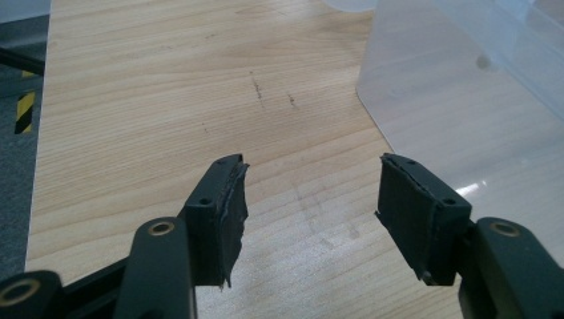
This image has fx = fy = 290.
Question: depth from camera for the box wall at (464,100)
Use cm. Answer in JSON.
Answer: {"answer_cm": 12.2}

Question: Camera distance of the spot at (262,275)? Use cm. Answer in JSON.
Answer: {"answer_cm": 14.6}

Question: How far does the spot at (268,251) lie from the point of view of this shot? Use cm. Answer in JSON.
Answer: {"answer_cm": 15.2}

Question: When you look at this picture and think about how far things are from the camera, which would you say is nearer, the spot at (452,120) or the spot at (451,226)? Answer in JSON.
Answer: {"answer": "spot at (451,226)"}

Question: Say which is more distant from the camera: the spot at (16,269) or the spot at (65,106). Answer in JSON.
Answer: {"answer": "spot at (16,269)"}

